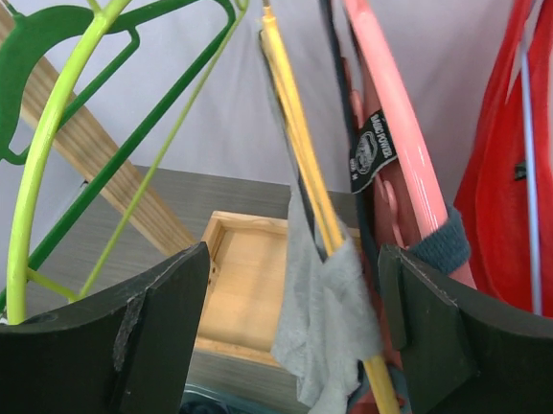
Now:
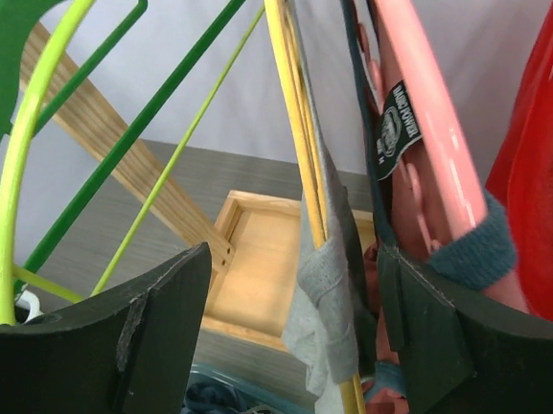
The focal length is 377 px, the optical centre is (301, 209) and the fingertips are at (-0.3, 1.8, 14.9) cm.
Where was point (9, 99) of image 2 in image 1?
[9, 126]
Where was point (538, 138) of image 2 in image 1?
[498, 154]
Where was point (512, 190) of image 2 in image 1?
[479, 200]
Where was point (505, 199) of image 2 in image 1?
[472, 208]
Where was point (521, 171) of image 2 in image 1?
[486, 183]
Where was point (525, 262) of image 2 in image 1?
[493, 261]
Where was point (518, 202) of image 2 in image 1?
[485, 210]
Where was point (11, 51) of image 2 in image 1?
[15, 83]
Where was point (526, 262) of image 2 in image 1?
[494, 261]
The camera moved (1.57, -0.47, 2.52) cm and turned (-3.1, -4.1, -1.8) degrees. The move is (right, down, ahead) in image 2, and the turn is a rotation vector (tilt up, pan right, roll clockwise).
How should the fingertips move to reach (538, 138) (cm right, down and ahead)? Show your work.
Same point in image 1: (498, 154)
Lens distortion: small
With the camera's turn undone = (498, 154) rotated by (3.1, 4.1, 1.8) degrees = (538, 137)
Disparity in y = 137 − 138 = -1 px, too small to triangulate
Depth by eye ≈ 28.8 cm
Right of the camera ≈ 18.3 cm
Down from the camera ≈ -5.5 cm
From the fingertips = (right, down, depth) − fingertips = (18.3, -5.5, 28.8) − (-0.3, 1.8, 14.9) = (18.6, -7.3, 13.9) cm
Between the fingers? no
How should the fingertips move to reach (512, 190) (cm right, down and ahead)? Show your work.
Same point in image 1: (479, 200)
Lens distortion: small
With the camera's turn undone = (479, 200) rotated by (3.1, 4.1, 1.8) degrees = (514, 185)
Disparity in y = 185 − 190 = -5 px, too small to triangulate
Depth by eye ≈ 30.0 cm
Right of the camera ≈ 17.0 cm
Down from the camera ≈ -1.5 cm
From the fingertips = (right, down, depth) − fingertips = (17.0, -1.5, 30.0) − (-0.3, 1.8, 14.9) = (17.3, -3.3, 15.1) cm
Between the fingers? no
